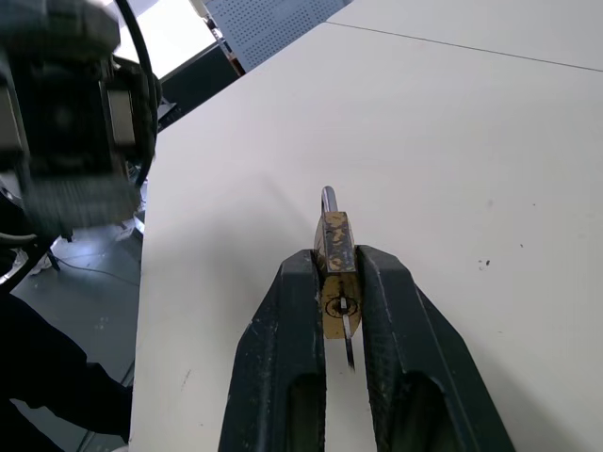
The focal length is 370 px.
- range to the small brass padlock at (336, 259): 0.089 m
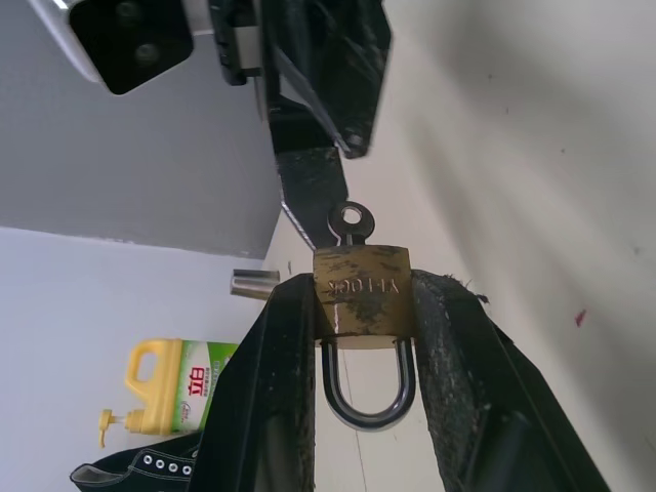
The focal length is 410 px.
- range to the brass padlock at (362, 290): 0.093 m
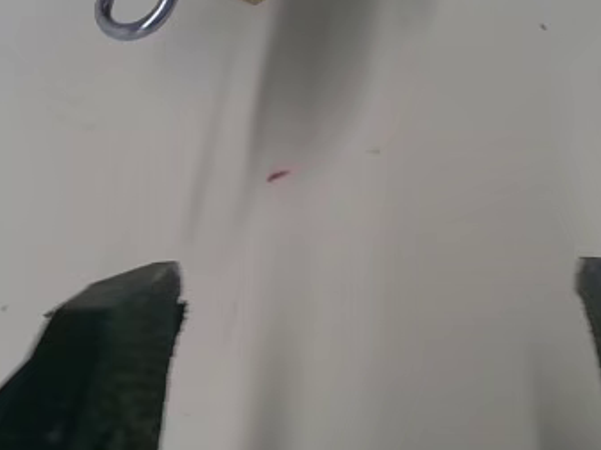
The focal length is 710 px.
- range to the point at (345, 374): 0.171 m
